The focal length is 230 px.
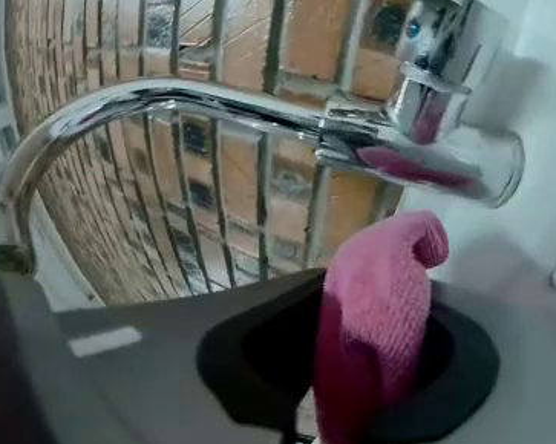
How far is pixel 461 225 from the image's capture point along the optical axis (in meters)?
0.118

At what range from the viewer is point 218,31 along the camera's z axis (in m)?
0.170

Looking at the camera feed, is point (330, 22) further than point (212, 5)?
No

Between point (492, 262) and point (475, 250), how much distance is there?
1.5cm

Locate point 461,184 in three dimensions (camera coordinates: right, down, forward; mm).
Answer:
(85, -13, 86)

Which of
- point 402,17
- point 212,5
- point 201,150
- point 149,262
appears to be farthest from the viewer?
point 149,262

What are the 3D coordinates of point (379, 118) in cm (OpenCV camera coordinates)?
(4.4, -4.6, 9.0)

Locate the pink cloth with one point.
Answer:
(374, 326)

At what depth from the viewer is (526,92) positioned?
0.061 metres

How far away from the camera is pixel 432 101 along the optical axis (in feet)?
0.227

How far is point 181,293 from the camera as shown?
570mm

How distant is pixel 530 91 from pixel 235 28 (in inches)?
8.88

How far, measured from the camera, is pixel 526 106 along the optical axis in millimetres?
63

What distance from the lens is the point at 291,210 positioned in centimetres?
25.3

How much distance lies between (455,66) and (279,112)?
86mm

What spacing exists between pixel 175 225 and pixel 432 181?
37.8cm

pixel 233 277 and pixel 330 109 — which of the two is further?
pixel 233 277

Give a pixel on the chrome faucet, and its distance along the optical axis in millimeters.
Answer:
(319, 118), 101 millimeters

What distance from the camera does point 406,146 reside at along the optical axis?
0.088 m
